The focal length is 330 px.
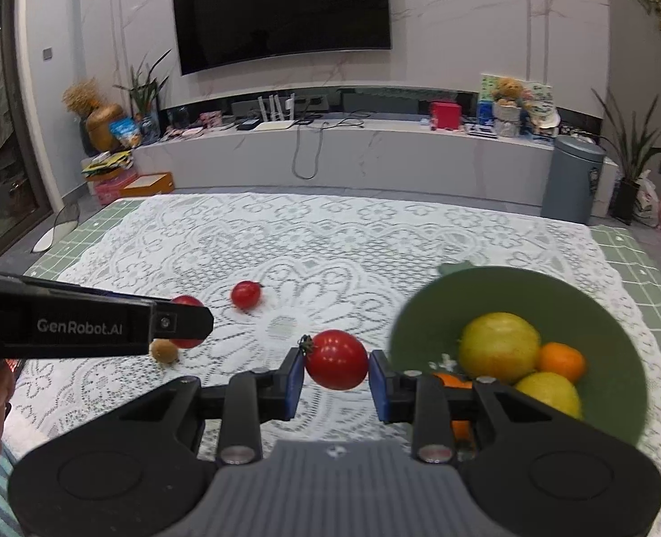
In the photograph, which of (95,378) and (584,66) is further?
(584,66)

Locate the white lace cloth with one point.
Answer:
(342,244)

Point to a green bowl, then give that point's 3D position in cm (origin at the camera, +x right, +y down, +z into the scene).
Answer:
[414,316], at (6.1, 3.4, 23.8)

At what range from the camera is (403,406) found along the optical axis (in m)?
0.10

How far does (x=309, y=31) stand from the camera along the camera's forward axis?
1.37 meters

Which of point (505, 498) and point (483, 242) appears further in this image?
point (483, 242)

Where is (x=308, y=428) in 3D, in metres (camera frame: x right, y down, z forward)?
(-0.017, 0.124, 0.243)

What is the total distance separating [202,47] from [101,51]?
100.1 centimetres

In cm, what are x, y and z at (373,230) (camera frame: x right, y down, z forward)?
(6.2, -5.5, 48.5)

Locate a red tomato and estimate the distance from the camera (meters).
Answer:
(336, 365), 0.139 meters

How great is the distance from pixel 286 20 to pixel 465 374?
175.1cm

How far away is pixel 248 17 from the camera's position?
136.3 cm

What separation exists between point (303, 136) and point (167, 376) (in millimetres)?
1465

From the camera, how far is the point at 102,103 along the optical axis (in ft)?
6.07

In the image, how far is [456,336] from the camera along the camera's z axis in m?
0.27

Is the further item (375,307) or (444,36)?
(444,36)

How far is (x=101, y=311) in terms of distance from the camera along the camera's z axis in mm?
90

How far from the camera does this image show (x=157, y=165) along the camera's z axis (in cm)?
184.3

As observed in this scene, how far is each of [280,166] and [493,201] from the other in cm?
107.8

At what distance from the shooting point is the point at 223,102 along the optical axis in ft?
6.01
